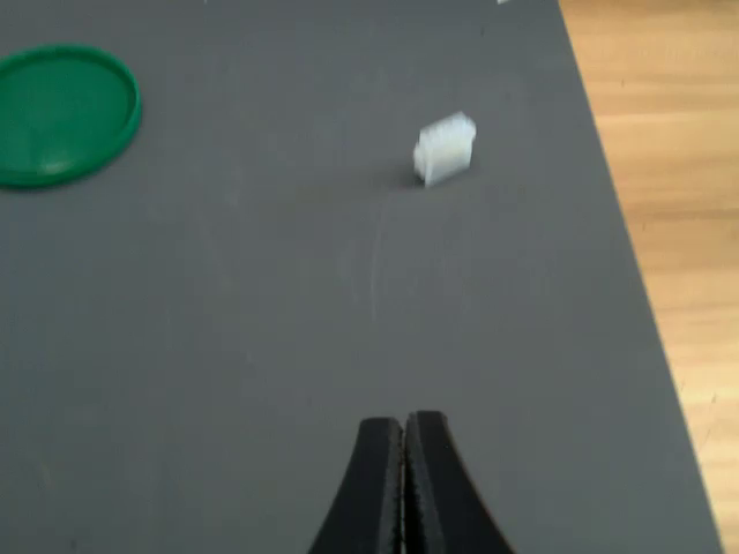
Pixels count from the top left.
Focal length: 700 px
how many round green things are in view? There is one round green object.
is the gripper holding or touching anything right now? Nothing, it's empty
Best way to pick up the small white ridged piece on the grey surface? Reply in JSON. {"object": "small white ridged piece", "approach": "from above", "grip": "pinch across opposite sides", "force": "light"}
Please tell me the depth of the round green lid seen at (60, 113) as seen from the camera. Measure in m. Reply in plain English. 0.342 metres.
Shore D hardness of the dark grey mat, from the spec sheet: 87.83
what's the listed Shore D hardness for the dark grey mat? 87.83 Shore D
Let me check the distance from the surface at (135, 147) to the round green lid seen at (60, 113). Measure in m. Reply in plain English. 0.042 metres
